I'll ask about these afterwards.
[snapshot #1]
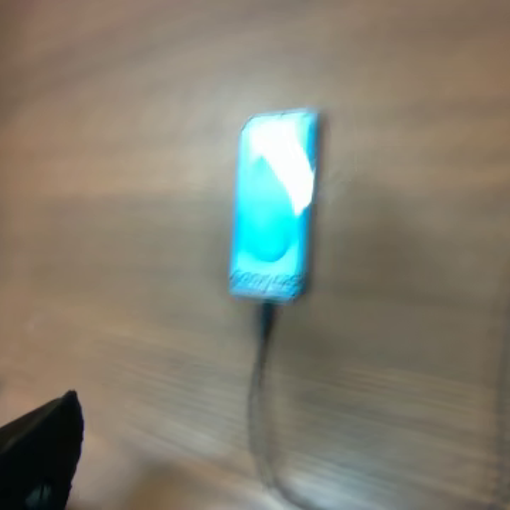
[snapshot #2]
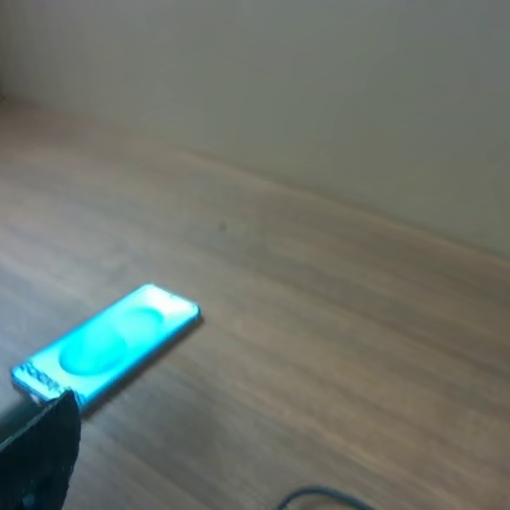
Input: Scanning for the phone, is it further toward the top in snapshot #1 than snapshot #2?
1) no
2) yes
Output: 2) yes
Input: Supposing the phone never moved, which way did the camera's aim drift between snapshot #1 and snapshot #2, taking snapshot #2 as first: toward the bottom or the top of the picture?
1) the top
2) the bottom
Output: 2) the bottom
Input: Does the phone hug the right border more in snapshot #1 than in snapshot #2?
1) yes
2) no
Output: 1) yes
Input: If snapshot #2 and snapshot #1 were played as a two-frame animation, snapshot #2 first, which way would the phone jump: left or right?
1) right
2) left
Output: 1) right
